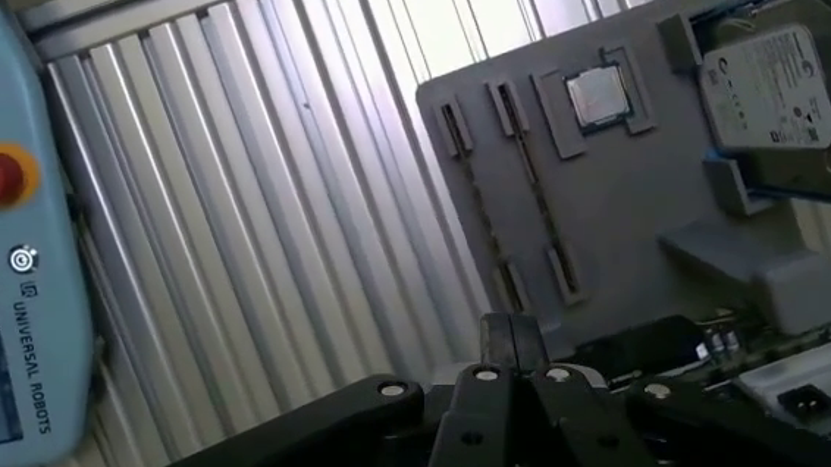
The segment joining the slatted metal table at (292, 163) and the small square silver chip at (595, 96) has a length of 7.7 inches.
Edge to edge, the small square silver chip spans 1.3 inches.
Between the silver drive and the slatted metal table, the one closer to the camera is the silver drive.
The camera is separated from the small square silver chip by 14.1 inches.
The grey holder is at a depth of 14.7 inches.
